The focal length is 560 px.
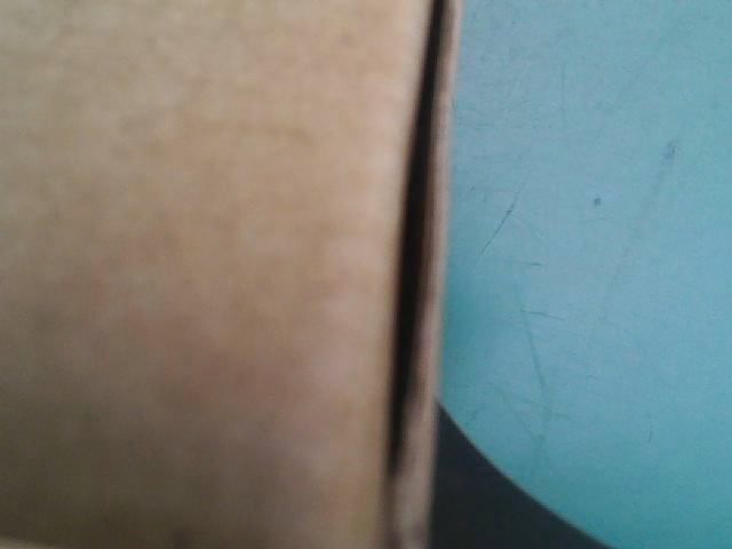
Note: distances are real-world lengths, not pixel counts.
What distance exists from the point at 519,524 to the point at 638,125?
22.1 cm

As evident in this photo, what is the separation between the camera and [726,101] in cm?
24.1

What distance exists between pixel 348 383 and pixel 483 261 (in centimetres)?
17.7

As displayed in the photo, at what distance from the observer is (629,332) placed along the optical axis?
0.245 meters

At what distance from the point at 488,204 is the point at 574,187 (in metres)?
0.037

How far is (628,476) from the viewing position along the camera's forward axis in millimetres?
246

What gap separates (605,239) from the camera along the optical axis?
245mm

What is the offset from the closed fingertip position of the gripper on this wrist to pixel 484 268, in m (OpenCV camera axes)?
(0.051, -0.023, 0.126)

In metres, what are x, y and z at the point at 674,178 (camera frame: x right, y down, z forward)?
(0.132, -0.029, 0.243)

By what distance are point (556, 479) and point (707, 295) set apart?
102mm

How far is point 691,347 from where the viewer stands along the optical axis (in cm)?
24.3

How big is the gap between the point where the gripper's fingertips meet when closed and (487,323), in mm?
137

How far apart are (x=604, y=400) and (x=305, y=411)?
8.18 inches

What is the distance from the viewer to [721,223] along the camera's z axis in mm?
242

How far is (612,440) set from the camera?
24.6 cm

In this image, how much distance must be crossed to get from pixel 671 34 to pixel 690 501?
0.200 metres

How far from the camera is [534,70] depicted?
24.6cm

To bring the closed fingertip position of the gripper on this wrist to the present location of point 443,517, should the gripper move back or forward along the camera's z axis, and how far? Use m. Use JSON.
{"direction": "back", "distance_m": 0.057}

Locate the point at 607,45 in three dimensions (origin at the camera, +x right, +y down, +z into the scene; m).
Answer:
(0.104, -0.087, 0.244)

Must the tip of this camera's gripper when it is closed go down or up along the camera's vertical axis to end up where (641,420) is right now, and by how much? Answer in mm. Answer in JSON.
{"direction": "down", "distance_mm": 42}

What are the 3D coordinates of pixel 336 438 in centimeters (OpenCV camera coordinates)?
(-0.4, 2.6, 7.6)

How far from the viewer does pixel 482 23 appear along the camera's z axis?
24.7cm
